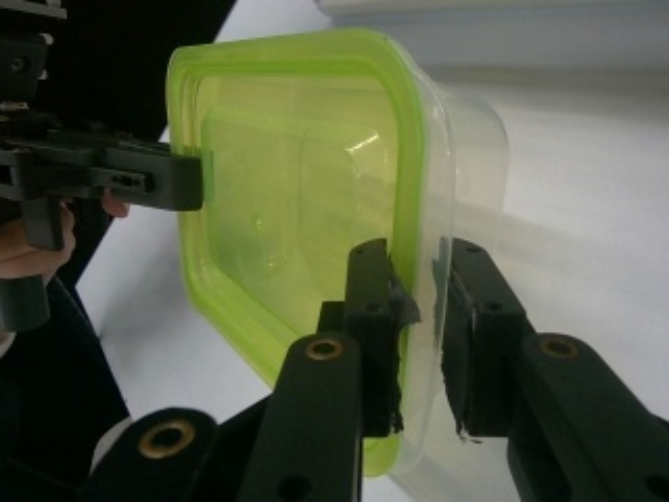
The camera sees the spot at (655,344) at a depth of 0.12 meters.
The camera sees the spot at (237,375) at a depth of 0.25 meters.
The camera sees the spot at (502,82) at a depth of 0.20 meters.
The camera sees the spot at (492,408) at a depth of 0.07 meters.
